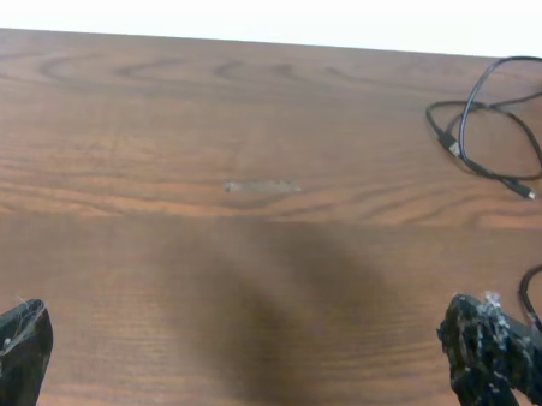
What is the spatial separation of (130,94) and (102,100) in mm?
36

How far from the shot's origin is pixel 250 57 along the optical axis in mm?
577

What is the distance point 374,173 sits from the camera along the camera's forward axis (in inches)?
17.84

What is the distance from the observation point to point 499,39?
0.64m

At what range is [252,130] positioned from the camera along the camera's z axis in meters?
0.47

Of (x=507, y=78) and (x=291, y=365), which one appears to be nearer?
(x=291, y=365)

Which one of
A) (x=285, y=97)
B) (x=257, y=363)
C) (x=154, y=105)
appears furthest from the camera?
(x=285, y=97)

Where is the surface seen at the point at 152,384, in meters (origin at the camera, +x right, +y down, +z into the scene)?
(-0.088, 0.134, 0.281)

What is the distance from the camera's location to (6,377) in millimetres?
76

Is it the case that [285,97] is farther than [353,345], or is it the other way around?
[285,97]

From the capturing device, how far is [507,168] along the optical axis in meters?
0.49

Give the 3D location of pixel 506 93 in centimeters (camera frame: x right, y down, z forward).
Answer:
(34.4, -16.2, 59.6)

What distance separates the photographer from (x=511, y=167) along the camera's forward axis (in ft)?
1.60

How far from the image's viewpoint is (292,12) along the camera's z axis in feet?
1.91

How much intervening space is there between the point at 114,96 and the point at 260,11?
0.25m

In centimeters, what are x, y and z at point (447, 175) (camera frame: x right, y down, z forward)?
(20.2, -3.1, 46.6)

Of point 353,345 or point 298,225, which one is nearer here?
point 353,345

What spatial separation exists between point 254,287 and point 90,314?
13.7 cm

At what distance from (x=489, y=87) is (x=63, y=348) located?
2.107ft

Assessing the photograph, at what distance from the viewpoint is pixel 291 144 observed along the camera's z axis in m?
0.47

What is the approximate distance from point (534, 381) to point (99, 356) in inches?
11.52

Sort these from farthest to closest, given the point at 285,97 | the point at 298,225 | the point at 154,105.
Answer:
the point at 285,97 → the point at 154,105 → the point at 298,225

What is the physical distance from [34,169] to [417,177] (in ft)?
1.38
